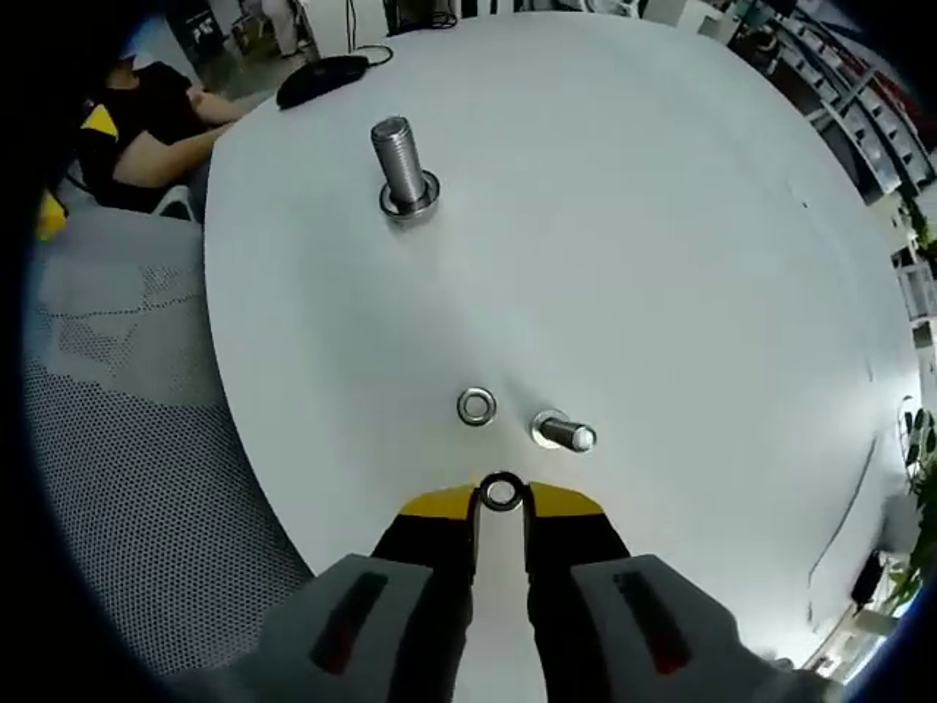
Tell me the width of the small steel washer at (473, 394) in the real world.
Best guess: 2.0cm.

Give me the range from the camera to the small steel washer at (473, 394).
Looks like 15.8cm.

